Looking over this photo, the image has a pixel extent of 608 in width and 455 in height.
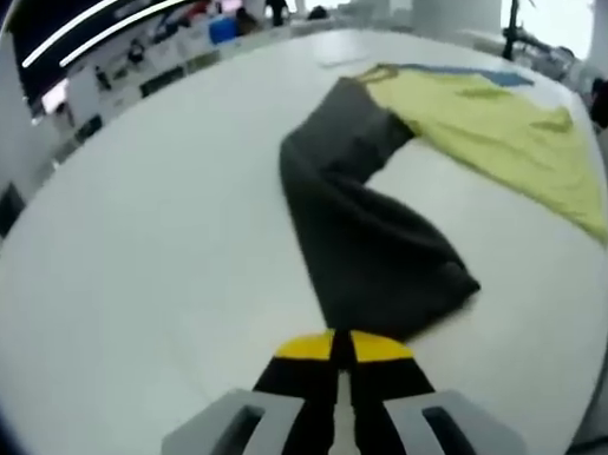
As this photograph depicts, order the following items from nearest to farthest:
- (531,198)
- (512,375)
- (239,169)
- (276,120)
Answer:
(512,375), (531,198), (239,169), (276,120)

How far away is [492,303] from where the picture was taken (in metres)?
0.117

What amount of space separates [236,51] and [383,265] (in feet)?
7.957

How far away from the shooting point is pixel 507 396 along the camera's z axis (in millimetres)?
79

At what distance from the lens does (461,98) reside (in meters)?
0.297

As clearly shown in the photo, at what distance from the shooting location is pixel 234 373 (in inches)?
4.83

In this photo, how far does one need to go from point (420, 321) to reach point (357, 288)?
42 millimetres

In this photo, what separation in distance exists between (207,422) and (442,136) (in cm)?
28.5

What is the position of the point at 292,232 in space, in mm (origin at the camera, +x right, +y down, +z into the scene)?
(-9, 4, 181)

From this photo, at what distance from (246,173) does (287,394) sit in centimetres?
20.9

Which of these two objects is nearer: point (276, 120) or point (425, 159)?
point (425, 159)

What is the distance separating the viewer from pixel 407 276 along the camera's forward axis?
0.138m

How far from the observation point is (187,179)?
0.834 feet

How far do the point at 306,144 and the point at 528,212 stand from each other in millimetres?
220

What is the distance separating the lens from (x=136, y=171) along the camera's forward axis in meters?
0.305

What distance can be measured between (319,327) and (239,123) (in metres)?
0.296

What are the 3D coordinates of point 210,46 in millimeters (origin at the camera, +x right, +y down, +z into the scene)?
(-929, -1634, 1754)

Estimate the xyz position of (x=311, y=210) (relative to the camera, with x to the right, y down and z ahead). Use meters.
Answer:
(0.005, -0.012, 0.181)

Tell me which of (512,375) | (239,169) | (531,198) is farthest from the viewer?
(239,169)

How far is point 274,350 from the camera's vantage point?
12.9cm

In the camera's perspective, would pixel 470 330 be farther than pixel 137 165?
No

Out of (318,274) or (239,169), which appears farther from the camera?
(239,169)

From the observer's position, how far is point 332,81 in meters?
0.389
